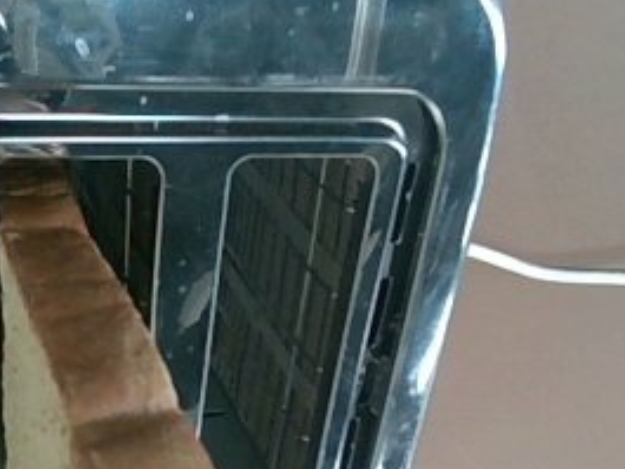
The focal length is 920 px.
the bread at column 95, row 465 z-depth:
132 millimetres.
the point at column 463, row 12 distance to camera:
213 millimetres.
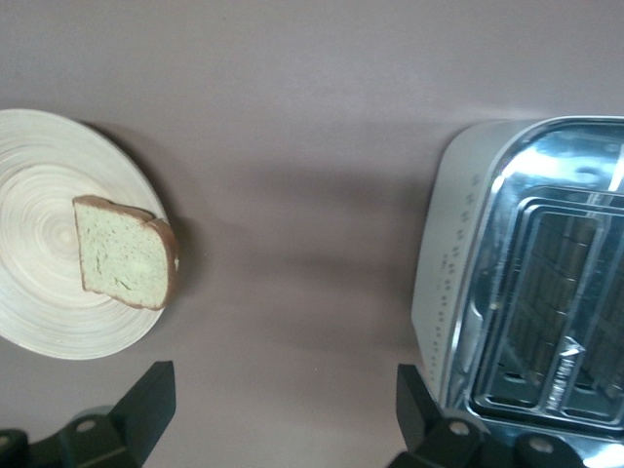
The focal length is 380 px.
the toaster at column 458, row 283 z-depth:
256 millimetres.
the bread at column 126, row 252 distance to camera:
419 millimetres.
